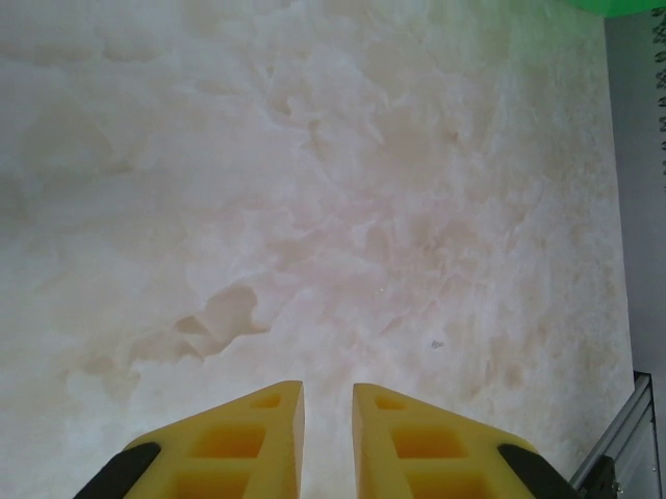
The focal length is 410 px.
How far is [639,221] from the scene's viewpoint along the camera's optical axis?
599 mm

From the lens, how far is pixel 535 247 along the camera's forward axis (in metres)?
0.388

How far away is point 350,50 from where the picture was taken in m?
0.239

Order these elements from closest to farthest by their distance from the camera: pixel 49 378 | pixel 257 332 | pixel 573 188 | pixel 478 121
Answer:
pixel 49 378, pixel 257 332, pixel 478 121, pixel 573 188

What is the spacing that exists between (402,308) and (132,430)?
16.6 centimetres

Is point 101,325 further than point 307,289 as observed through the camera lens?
No

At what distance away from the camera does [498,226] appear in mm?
345

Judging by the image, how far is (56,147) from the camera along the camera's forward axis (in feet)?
0.480

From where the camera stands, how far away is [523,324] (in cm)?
37.1

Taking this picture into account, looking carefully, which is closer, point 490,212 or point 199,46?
point 199,46

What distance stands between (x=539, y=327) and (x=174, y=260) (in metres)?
0.354

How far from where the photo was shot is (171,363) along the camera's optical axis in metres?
0.171

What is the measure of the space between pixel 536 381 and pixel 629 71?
0.486m

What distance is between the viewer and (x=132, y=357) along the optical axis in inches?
6.35

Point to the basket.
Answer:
[616,6]

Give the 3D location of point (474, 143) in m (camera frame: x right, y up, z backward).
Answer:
(0.117, 0.087, -0.324)

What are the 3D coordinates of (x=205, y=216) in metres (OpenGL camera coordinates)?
(-0.054, 0.016, -0.182)
